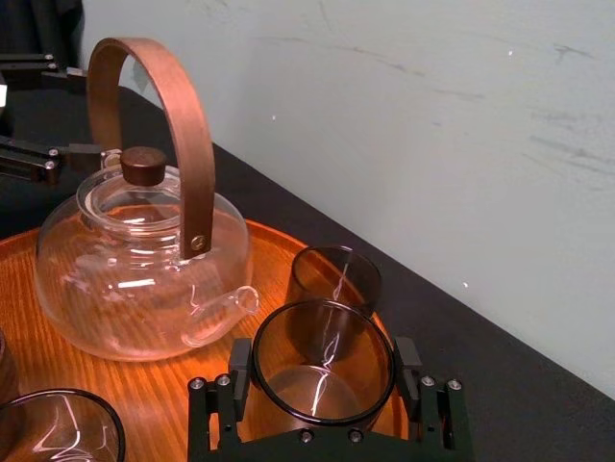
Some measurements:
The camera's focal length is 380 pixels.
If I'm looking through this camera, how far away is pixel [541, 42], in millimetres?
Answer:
It's roughly 272mm from the lens.
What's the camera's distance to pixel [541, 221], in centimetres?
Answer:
Approximately 30.8cm.
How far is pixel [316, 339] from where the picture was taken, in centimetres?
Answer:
It's roughly 20.3cm from the lens.
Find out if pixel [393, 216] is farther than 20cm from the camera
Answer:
yep
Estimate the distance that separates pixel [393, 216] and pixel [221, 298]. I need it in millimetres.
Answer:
Somewhere around 246mm.
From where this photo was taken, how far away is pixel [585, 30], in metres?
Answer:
It's about 0.254m away.
